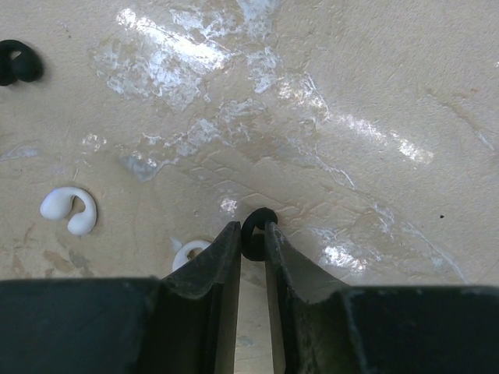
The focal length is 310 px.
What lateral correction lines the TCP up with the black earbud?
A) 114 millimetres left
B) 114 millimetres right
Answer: A
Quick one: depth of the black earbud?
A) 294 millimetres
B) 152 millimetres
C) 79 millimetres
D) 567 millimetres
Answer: B
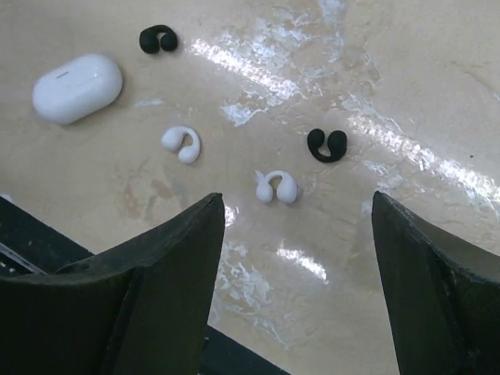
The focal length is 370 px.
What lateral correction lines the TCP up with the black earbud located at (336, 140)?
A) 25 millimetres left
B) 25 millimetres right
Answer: B
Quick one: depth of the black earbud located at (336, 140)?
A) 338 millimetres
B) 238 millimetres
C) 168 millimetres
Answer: B
